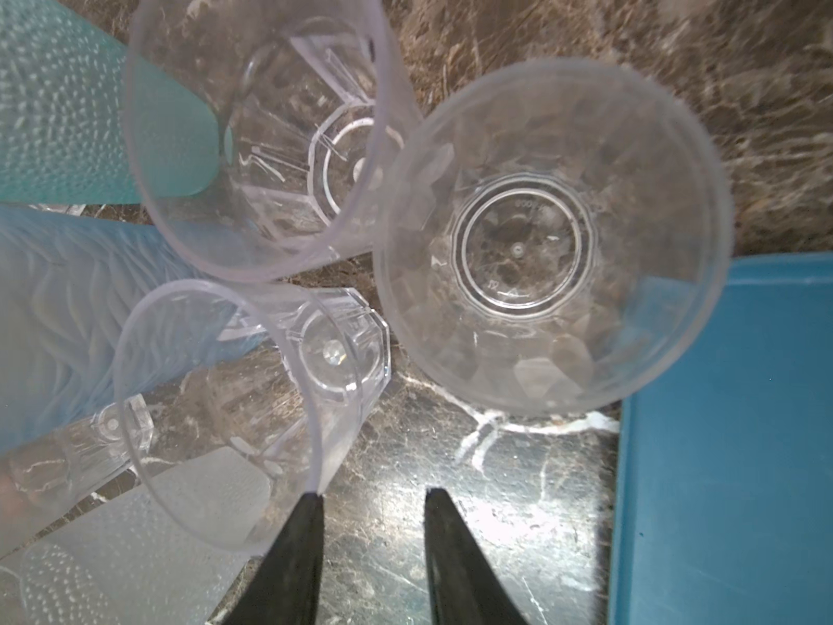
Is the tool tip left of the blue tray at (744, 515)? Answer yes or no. yes
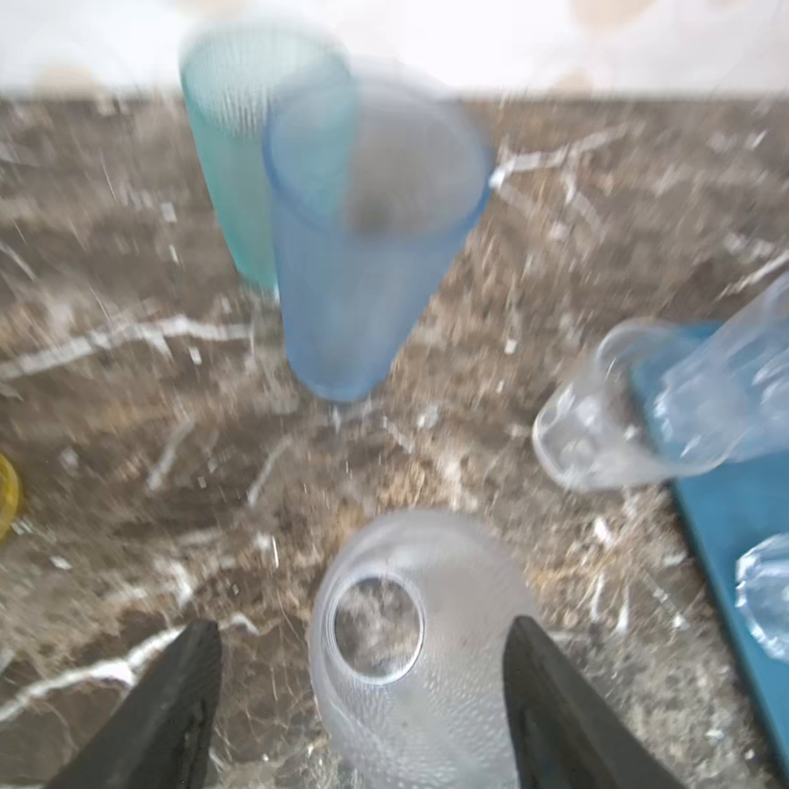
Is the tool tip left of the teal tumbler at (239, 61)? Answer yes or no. no
